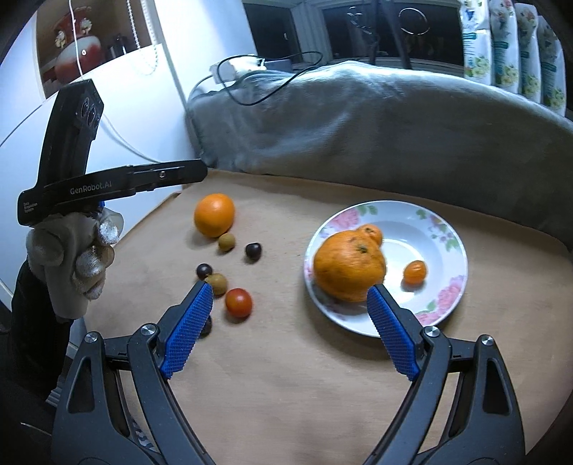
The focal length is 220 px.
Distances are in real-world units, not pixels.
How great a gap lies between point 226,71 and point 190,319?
42.4cm

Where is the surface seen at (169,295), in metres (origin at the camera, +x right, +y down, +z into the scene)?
(-0.167, 0.098, 0.270)

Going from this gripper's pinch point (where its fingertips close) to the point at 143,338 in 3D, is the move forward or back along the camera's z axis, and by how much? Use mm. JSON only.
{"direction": "back", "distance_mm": 68}

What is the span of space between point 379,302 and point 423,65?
100.0cm

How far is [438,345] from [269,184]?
1.260ft

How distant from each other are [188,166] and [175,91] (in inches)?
16.58

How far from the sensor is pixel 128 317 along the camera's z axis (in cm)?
24.8

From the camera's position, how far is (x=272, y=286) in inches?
9.90

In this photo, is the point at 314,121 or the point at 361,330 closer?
the point at 361,330

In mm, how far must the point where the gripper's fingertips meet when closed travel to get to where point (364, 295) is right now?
82

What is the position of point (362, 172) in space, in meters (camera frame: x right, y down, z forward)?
(0.105, -0.075, 0.292)

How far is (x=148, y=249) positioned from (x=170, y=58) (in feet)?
1.449

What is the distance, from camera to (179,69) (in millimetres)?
381

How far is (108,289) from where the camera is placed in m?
0.297

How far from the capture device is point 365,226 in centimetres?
24.3

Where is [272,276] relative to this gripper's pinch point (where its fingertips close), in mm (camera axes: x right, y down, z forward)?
(-20, 25, 134)

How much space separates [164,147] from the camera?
1.432 feet

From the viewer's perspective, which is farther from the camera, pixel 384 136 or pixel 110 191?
pixel 384 136

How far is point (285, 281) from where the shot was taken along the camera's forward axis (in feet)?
0.830

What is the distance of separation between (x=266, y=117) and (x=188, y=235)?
24.3 centimetres

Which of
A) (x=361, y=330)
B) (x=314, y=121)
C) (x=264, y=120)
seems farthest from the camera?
(x=264, y=120)

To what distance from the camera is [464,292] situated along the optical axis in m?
0.174

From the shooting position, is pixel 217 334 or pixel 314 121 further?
pixel 314 121

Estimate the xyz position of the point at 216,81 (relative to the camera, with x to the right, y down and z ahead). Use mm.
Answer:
(-163, -329, 405)

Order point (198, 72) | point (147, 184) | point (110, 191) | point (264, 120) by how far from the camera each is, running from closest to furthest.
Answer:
point (110, 191)
point (147, 184)
point (264, 120)
point (198, 72)

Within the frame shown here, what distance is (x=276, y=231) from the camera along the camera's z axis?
0.319 m

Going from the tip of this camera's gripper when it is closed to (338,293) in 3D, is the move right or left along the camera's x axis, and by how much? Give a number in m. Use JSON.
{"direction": "right", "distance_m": 0.042}
